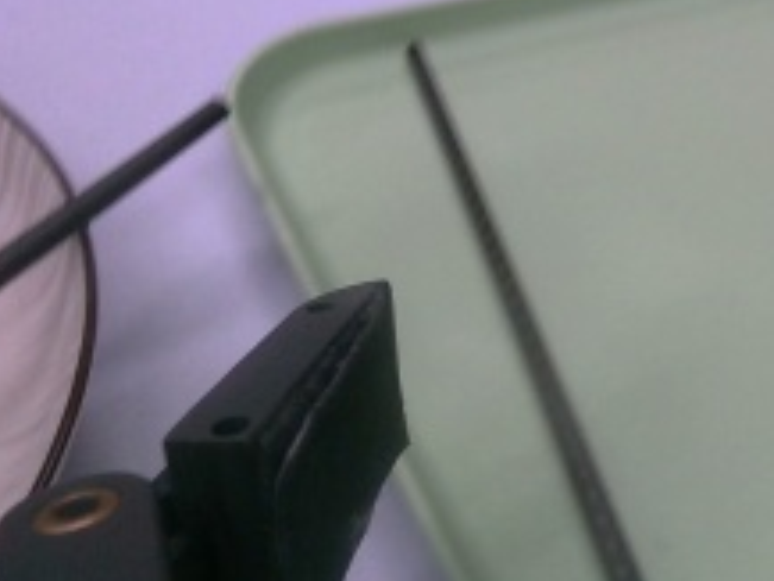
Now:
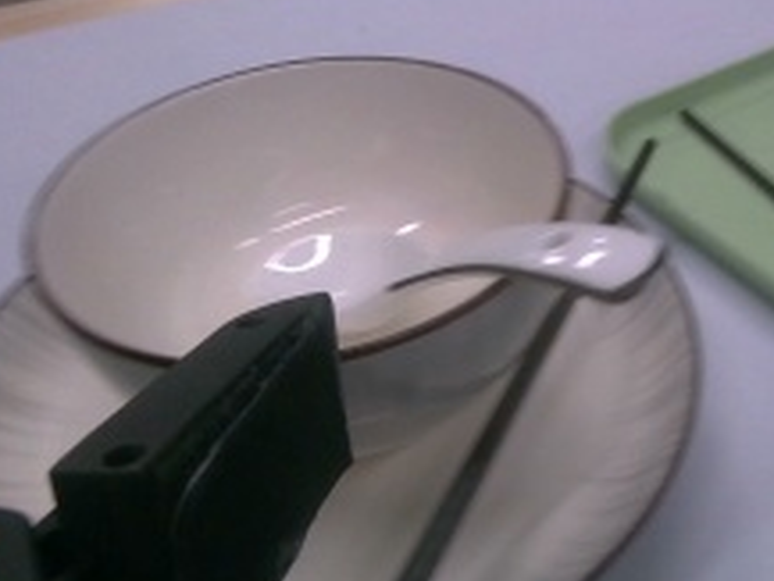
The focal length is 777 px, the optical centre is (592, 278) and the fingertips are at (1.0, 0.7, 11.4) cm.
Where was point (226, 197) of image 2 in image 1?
out of view
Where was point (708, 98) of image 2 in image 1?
[457, 33]
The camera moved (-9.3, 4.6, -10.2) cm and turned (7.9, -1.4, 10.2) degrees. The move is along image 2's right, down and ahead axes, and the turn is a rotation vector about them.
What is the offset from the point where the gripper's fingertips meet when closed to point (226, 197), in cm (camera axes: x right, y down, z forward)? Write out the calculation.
In image 1: out of view, so can't triangulate
Depth ~ 20.9 cm
Right of the camera = (x - centre x) * depth / focal length = (226 - 592) * 20.9 / 777 = -9.8 cm
Down from the camera = (y - centre y) * depth / focal length = (197 - 278) * 20.9 / 777 = -2.2 cm
From the fingertips = (right, down, depth) - fingertips = (-9.8, -2.2, 20.9) - (1.0, 0.7, 11.4) = (-10.8, -2.9, 9.5) cm
Is that point where the fingertips would close? no
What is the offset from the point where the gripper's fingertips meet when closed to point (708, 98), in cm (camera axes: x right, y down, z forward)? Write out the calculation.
In image 1: (457, 33)
Lens distortion: small
Without the rotation = (457, 33) rotated by (-7.9, 1.4, -10.2) degrees = (450, 172)
Shift in x = 450 - 708 = -258 px
Pixels from centre = 450 - 592 = -142 px
Depth = (focal length * move right - pixels from centre * move ahead) / shift = (777 * (-9.3) - (-142) * (-10.2)) / (-258) = (-7226.1 - 1448.4) / (-258) = -8674.5 / (-258) = 33.6 cm
Right of the camera = (x - centre x) * depth / focal length = (708 - 592) * 33.6 / 777 = 5.0 cm
Down from the camera = (y - centre y) * depth / focal length = (98 - 278) * 33.6 / 777 = -7.8 cm
From the fingertips = (right, down, depth) - fingertips = (5.0, -7.8, 33.6) - (1.0, 0.7, 11.4) = (4.0, -8.5, 22.2) cm
Is that point where the fingertips would close? no
